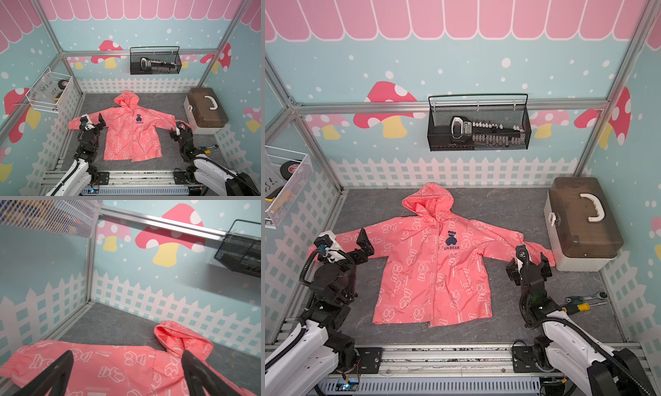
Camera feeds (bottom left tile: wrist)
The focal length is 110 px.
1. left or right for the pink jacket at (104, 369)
My answer: left.
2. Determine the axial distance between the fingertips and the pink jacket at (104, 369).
124 mm or so.
